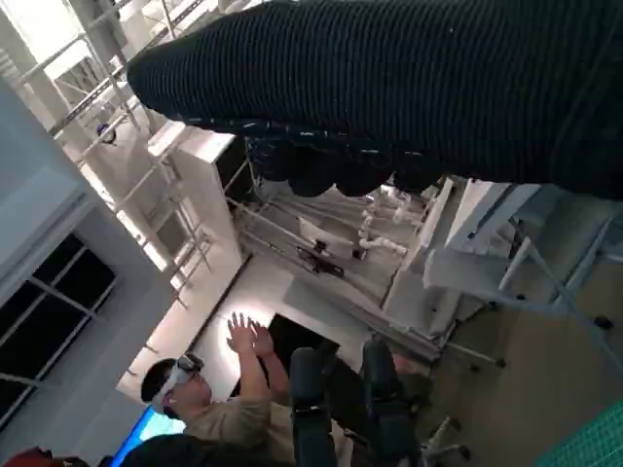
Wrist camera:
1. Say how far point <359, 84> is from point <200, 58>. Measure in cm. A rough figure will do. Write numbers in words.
four centimetres
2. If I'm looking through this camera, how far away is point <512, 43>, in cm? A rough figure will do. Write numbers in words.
six centimetres
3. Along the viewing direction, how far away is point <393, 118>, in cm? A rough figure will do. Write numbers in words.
seven centimetres
